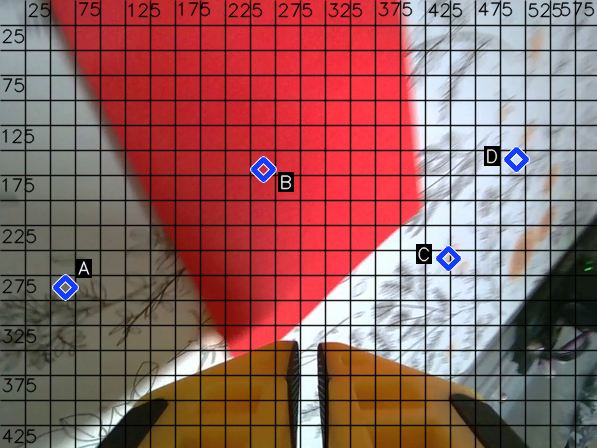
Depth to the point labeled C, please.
Approximately 184 millimeters

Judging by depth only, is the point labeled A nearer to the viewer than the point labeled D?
Yes

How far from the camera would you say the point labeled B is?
Approximately 99 millimeters

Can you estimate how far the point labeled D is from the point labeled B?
Approximately 172 millimeters

